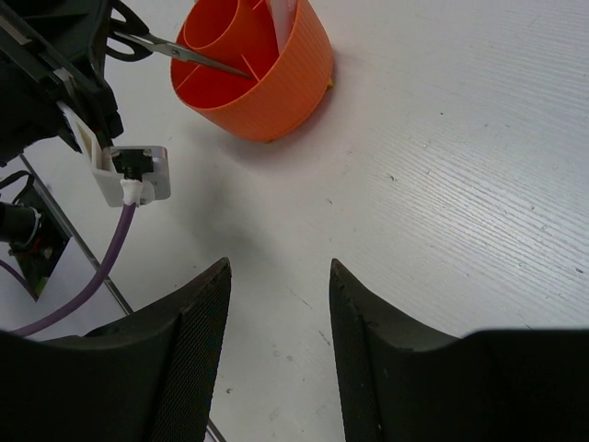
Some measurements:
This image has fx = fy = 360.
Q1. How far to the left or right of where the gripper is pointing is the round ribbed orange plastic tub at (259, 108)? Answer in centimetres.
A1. Roughly 2.6 centimetres to the left for the round ribbed orange plastic tub at (259, 108).

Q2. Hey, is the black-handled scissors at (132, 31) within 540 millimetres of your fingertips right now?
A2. yes

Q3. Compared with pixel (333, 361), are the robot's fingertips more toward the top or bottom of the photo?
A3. The robot's fingertips are closer to the top edge than pixel (333, 361).

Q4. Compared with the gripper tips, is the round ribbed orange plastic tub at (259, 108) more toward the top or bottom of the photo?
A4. The round ribbed orange plastic tub at (259, 108) is closer to the top edge than the gripper tips.

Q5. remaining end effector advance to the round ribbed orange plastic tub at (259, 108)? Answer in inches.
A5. About 7.7 inches, forward only.

